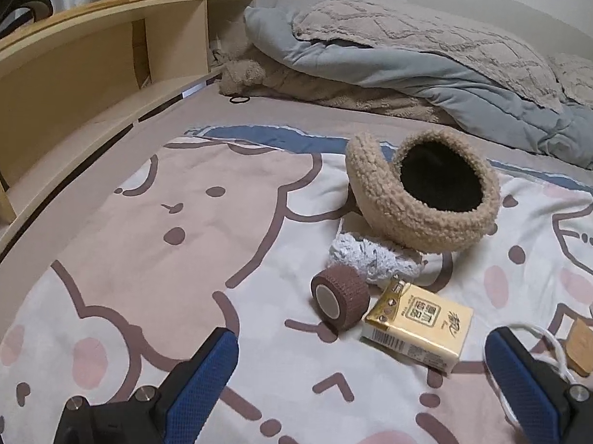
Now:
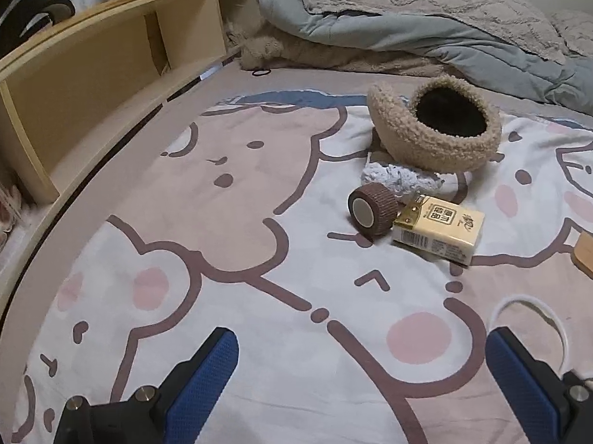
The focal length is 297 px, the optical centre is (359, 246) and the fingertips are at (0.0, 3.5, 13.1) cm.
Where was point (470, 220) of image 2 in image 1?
[456, 320]
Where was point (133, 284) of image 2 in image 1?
[73, 353]
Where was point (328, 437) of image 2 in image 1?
out of view
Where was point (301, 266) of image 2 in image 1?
[252, 362]
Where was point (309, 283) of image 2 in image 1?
[260, 385]
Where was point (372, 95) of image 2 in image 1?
[352, 150]
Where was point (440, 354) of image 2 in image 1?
out of view
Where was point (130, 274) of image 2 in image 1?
[70, 340]
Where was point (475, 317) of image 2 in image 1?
[451, 439]
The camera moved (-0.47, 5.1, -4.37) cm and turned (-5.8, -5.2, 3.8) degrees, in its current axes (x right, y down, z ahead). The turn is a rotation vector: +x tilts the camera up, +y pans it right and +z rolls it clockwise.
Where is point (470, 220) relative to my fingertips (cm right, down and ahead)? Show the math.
In image 1: (456, 320)
Lens distortion: too large to triangulate
Estimated depth ≈ 24.7 cm
Right of the camera ≈ 9.7 cm
Down from the camera ≈ -2.3 cm
From the fingertips = (right, down, depth) - fingertips = (9.7, -2.3, 24.7) - (0.0, 3.5, 13.1) = (9.7, -5.8, 11.6) cm
Is that point where the fingertips would close? no
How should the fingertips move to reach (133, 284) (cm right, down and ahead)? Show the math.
In image 1: (73, 353)
Lens distortion: too large to triangulate
Estimated depth ≈ 21.3 cm
Right of the camera ≈ -20.7 cm
Down from the camera ≈ 3.5 cm
From the fingertips = (right, down, depth) - fingertips = (-20.7, 3.5, 21.3) - (0.0, 3.5, 13.1) = (-20.7, 0.0, 8.2) cm
Is that point where the fingertips would close? no
